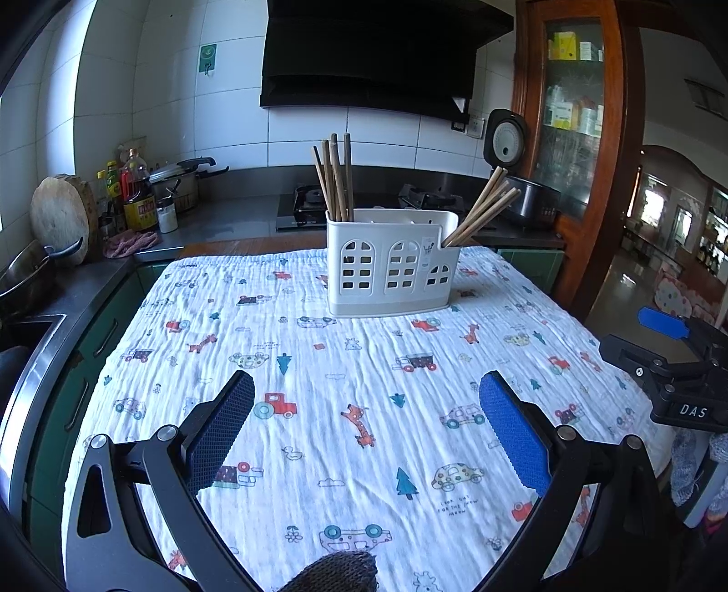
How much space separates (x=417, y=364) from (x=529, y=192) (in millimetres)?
947

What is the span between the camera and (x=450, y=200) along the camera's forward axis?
1006mm

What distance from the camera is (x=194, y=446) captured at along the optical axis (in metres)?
0.061

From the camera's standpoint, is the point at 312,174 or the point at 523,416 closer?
the point at 523,416

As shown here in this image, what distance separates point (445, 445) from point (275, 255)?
48.0 cm

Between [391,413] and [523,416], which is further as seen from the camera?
[391,413]

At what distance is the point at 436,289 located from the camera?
41.6 centimetres

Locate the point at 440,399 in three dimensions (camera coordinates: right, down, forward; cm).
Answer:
(8.0, 11.5, 28.6)

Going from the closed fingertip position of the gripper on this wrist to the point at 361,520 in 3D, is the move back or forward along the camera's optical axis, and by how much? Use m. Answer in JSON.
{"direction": "forward", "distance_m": 0.043}

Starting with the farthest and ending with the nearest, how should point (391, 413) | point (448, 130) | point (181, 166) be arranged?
point (448, 130), point (181, 166), point (391, 413)

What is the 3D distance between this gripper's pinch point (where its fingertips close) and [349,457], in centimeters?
14.9

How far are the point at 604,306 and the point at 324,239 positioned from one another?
1396 millimetres

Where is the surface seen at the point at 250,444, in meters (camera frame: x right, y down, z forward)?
(-0.110, 0.142, 0.222)

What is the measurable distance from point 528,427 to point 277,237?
66.8 cm

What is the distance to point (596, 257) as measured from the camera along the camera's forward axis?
88.3cm

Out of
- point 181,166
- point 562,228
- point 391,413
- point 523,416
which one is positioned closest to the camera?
point 523,416

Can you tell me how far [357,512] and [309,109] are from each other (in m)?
1.229

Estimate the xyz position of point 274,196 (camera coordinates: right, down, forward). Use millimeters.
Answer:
(-382, -403, 1058)

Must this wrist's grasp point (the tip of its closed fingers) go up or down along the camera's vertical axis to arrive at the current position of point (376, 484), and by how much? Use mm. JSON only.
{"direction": "down", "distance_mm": 129}

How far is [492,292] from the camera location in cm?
50.2

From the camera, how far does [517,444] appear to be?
74 millimetres

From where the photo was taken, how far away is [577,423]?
24.3cm

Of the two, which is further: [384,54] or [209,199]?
[209,199]

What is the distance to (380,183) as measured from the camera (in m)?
1.177

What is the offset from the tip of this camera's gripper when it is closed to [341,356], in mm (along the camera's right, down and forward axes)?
(-31, 41, 204)

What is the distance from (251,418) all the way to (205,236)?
612mm

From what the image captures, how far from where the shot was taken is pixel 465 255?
637 mm
